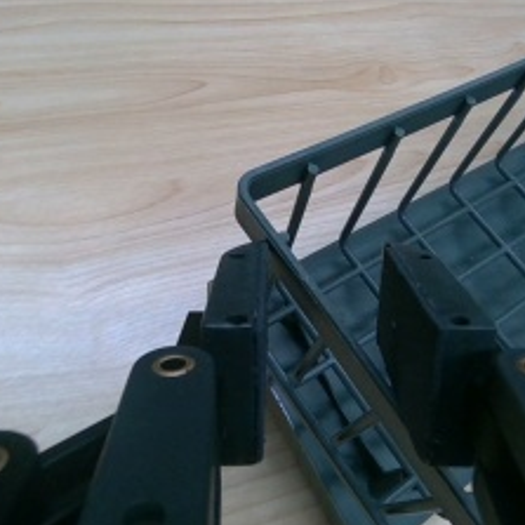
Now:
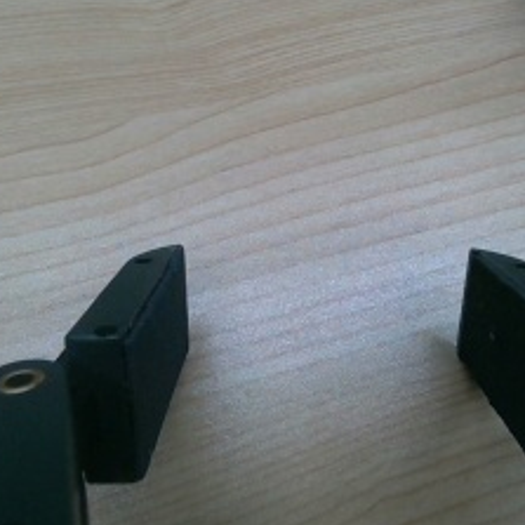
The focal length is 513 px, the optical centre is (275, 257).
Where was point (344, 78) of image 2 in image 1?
hidden
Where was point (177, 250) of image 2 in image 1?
on the gripper
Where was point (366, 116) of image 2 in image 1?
hidden
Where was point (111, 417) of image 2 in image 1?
on the gripper
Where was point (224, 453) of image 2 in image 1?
out of view
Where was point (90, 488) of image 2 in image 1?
on the gripper
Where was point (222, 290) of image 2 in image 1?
out of view
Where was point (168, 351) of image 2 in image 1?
on the gripper
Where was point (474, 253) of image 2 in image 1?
on the gripper
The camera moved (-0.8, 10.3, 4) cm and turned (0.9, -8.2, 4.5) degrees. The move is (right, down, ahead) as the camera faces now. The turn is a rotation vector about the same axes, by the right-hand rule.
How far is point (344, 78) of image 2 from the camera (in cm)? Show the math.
Same point in image 1: hidden, so can't triangulate
Depth by eye: about 15.0 cm
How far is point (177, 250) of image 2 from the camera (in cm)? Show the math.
Same point in image 1: it moves with the camera, so can't triangulate
Depth by eye: about 9.1 cm
